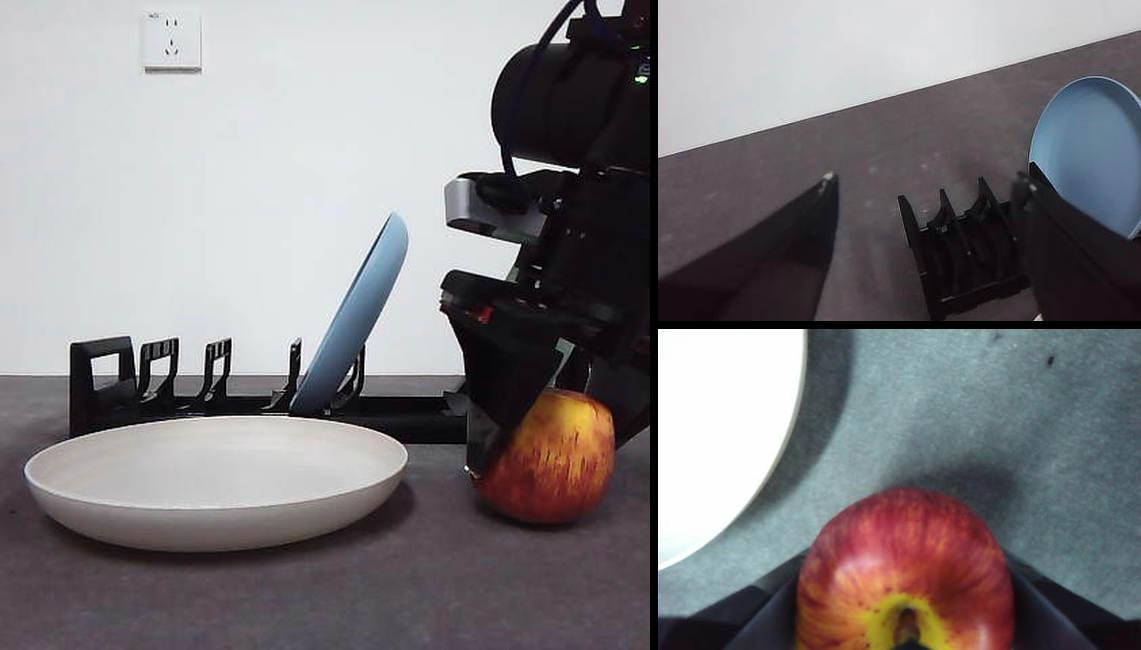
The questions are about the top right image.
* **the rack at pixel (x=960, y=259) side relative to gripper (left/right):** Right
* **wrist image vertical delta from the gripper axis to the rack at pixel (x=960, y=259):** Down 299 mm
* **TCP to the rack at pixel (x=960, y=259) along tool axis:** 329 mm
